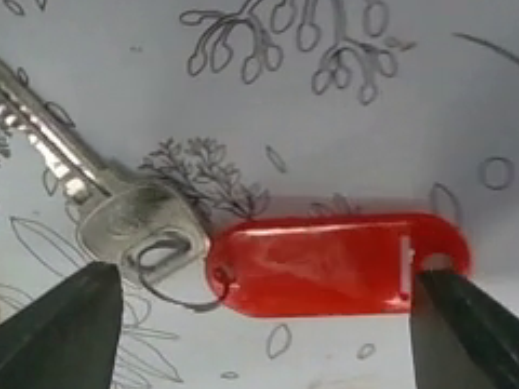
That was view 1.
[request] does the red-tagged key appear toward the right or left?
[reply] right
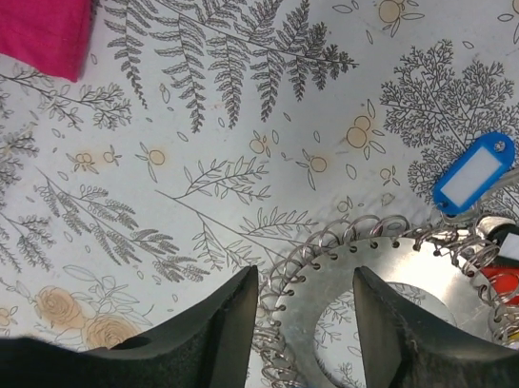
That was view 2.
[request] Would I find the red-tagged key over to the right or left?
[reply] right
